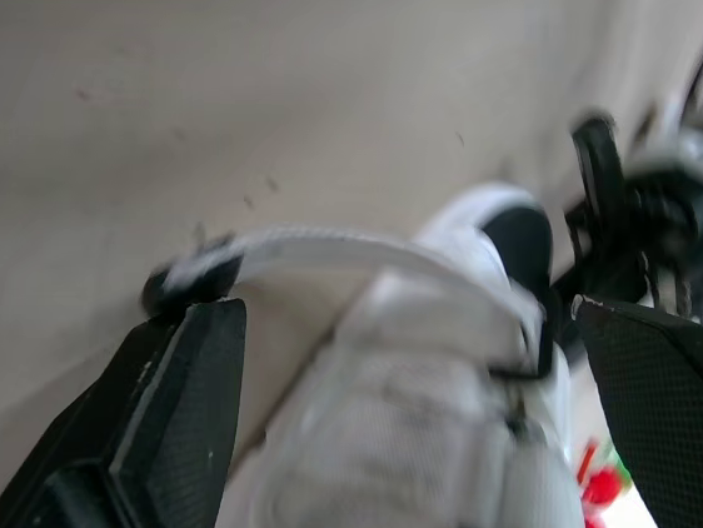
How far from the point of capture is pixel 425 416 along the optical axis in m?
0.111

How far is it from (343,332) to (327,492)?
1.95 inches

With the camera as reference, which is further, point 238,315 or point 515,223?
point 515,223

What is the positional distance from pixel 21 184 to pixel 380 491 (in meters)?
0.084

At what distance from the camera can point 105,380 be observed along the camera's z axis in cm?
6.4

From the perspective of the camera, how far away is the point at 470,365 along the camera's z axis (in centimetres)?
12.3

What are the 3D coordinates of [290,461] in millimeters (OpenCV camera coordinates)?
(-13, 43, 107)

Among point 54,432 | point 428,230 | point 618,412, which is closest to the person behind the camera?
point 54,432

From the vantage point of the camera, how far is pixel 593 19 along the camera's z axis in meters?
0.228

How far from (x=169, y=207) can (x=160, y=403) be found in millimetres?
46

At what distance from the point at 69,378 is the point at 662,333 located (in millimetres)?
101

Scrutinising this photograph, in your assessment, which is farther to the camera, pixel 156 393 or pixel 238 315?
pixel 238 315

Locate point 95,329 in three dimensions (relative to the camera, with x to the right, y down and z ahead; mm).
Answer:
(-47, 12, 91)

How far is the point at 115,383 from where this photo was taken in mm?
64

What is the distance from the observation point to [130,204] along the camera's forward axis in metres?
0.090

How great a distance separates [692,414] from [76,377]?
4.00 inches

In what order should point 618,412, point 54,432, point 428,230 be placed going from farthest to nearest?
point 428,230 > point 618,412 > point 54,432

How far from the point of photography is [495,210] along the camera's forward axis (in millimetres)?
182

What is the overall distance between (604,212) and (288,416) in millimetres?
139

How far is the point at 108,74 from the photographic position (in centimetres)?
8.3

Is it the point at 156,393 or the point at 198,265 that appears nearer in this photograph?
the point at 156,393

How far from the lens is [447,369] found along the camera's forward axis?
0.122 meters

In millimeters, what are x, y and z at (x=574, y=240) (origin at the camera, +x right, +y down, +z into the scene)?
(94, -10, 203)
